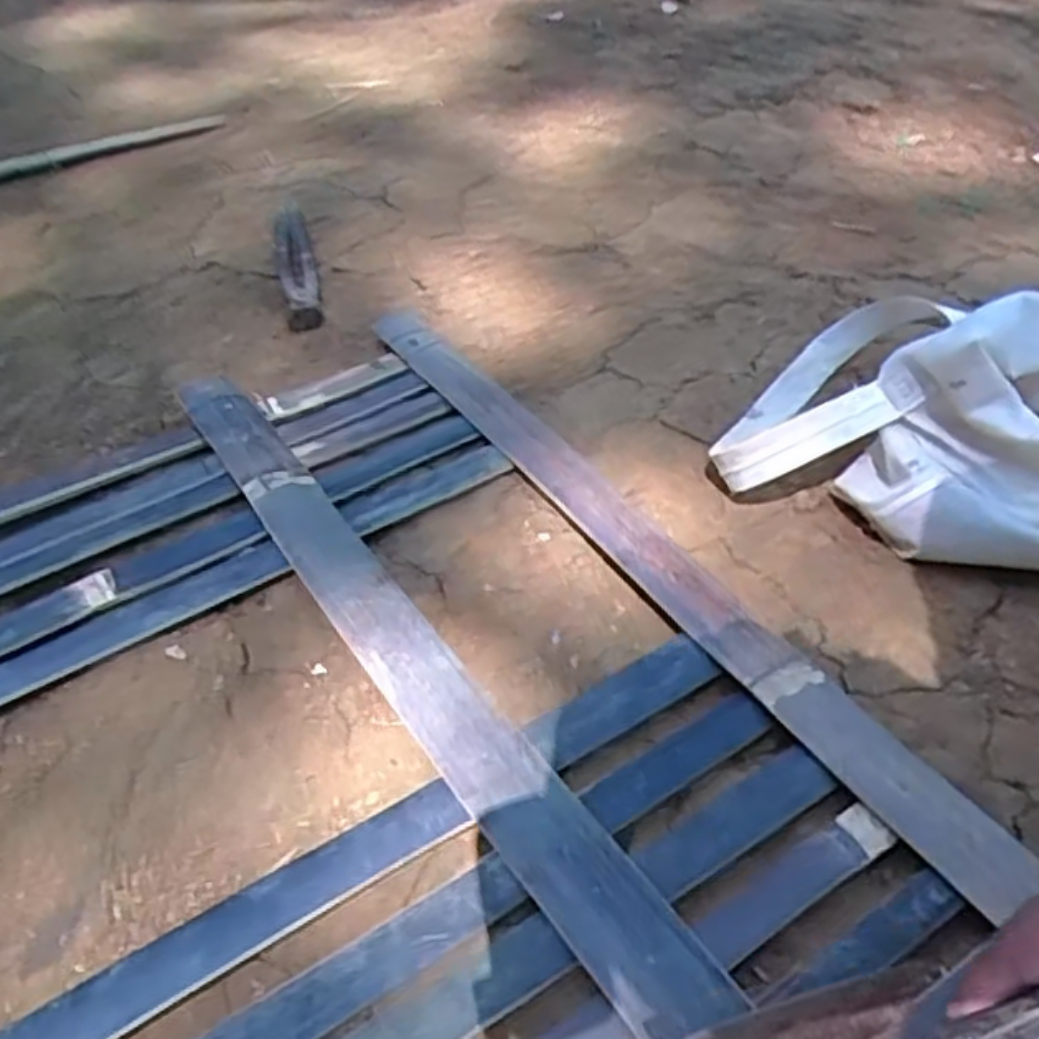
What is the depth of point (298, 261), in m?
0.94
